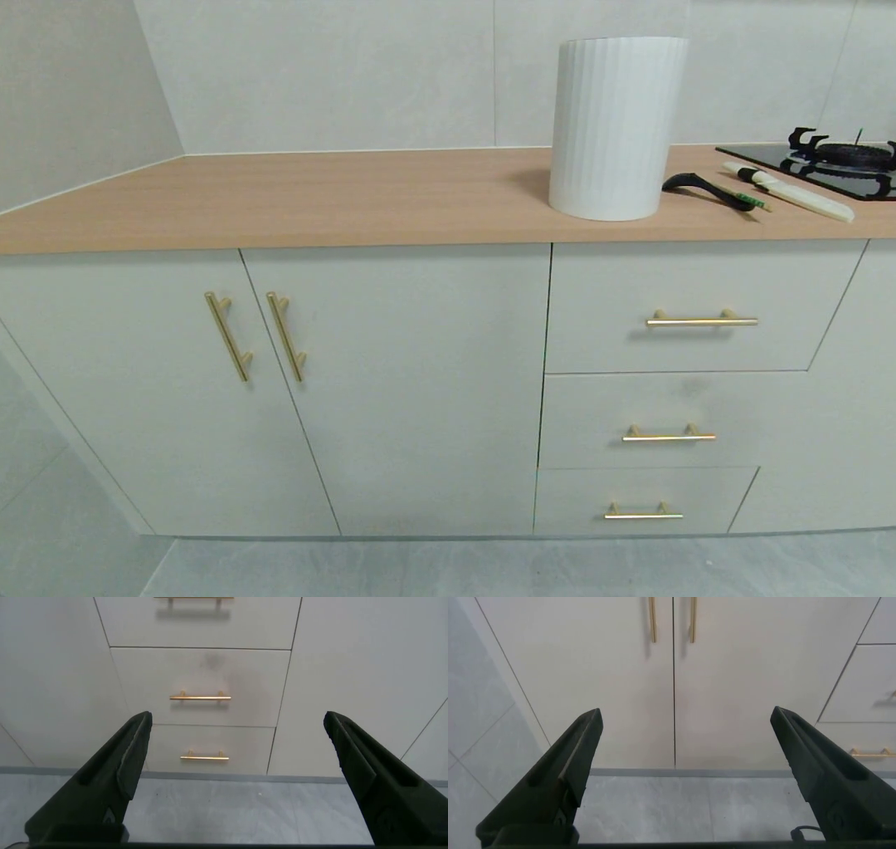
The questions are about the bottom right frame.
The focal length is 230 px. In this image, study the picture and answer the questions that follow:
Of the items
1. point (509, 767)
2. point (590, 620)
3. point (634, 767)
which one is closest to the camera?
point (590, 620)

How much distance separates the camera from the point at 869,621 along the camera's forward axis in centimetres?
47.2

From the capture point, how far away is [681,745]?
0.736 m

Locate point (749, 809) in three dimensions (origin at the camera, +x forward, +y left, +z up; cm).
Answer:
(80.3, -27.6, -30.4)

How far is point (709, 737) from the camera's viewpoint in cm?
70.7

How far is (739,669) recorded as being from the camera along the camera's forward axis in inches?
21.73

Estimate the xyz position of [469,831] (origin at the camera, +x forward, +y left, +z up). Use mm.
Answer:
(517, 465, -246)

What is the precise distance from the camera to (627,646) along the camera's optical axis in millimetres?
527

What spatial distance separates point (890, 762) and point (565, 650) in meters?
1.069

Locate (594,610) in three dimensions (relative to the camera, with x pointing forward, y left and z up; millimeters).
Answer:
(479, 164, 243)

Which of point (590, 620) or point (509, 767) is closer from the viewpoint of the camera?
point (590, 620)

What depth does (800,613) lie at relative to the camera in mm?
467

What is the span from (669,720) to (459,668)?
49.6cm

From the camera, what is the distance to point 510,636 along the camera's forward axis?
0.521 m

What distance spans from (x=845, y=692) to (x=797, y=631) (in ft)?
0.779

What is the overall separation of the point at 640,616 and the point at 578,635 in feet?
0.495

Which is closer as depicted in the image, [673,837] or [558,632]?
[558,632]

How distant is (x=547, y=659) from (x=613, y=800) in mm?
538

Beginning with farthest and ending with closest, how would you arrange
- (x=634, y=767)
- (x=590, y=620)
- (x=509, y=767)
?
1. (x=634, y=767)
2. (x=509, y=767)
3. (x=590, y=620)

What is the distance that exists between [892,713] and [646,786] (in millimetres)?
807

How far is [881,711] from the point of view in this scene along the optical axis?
0.620m

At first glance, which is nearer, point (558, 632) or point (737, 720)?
point (558, 632)

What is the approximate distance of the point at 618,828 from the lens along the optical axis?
0.770 meters
